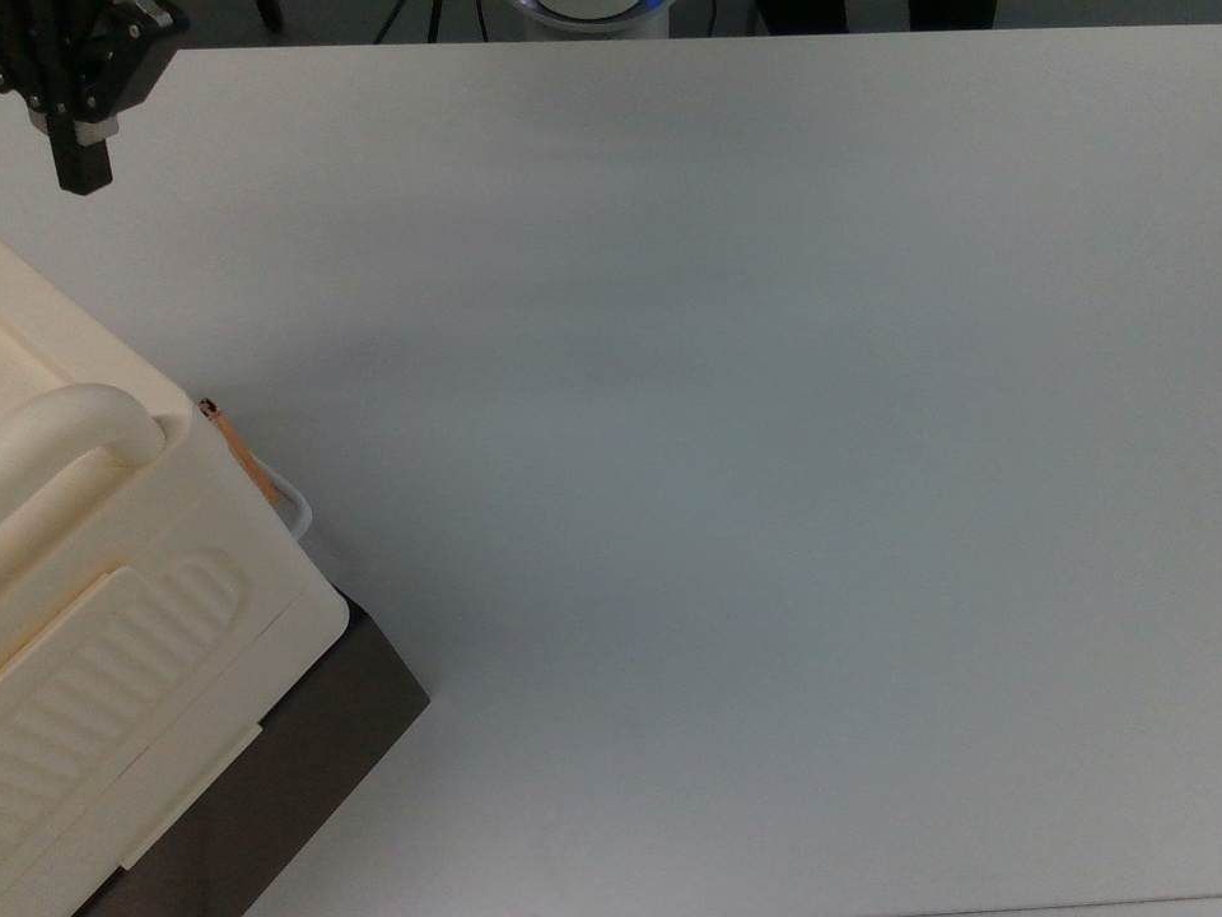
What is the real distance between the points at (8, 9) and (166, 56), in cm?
6.5
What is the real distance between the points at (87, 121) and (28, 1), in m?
0.056
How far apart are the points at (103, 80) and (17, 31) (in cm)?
4.1
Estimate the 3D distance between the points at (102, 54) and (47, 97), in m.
0.032
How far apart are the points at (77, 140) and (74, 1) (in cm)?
7.0
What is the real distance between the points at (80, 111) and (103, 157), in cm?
2.7
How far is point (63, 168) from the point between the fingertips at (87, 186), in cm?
1.6
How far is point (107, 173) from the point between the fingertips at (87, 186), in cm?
1.6
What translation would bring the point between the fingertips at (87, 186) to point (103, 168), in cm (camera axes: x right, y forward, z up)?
1.3, -0.9, 0.6
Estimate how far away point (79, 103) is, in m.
0.514
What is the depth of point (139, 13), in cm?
48.4
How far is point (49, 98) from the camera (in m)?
0.518
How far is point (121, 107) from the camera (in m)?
0.517
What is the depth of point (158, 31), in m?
0.485
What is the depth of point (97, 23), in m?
0.491
